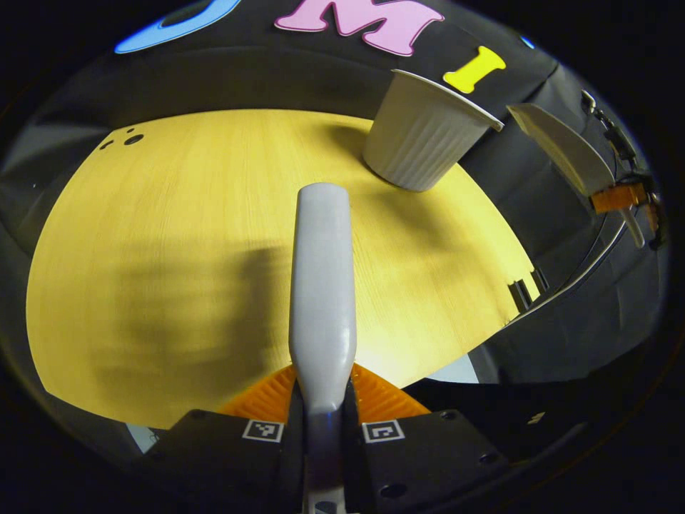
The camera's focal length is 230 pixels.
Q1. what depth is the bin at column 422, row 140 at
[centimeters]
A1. 31.0 centimeters

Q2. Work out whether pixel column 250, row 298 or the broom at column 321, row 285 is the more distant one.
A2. pixel column 250, row 298

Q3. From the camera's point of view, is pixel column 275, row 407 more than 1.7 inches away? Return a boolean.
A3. true

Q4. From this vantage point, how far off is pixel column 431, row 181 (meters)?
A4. 0.395 meters

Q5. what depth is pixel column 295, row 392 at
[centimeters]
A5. 9.7 centimeters

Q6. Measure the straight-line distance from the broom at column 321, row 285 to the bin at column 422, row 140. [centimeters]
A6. 33.3 centimeters

